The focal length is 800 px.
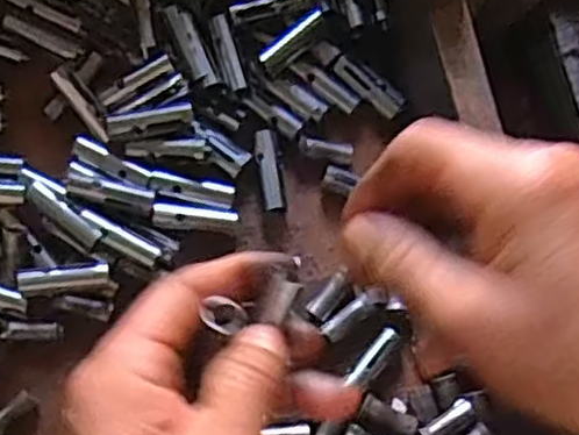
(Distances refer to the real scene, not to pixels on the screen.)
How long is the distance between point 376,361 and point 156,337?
0.420 feet

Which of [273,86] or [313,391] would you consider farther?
[273,86]

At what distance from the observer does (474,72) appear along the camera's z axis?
0.331 m

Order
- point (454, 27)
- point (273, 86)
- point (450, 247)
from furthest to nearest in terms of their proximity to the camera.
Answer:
1. point (273, 86)
2. point (454, 27)
3. point (450, 247)

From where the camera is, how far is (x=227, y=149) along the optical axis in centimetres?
35.8

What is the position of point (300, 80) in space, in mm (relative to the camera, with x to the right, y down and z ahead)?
(5, -61, 370)

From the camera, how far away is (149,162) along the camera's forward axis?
355mm

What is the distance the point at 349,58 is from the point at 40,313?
0.180 meters

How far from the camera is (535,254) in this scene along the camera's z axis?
22.7 cm

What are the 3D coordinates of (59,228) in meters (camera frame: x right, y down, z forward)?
(-0.097, 0.005, 0.335)

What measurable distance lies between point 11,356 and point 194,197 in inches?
4.07

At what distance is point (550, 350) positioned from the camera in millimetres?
228

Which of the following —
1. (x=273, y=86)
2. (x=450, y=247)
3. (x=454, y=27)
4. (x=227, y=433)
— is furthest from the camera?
(x=273, y=86)

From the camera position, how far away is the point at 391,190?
0.265m

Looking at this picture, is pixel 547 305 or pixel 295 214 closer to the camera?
pixel 547 305

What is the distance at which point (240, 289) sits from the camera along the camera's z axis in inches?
10.21

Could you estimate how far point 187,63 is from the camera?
35.6 cm

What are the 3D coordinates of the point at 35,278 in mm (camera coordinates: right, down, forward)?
(-104, 25, 325)

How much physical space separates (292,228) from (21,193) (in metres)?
0.117

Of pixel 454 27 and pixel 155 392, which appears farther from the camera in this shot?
pixel 454 27

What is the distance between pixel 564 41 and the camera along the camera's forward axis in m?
0.364

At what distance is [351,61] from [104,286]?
0.153 m

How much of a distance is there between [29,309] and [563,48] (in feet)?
0.848
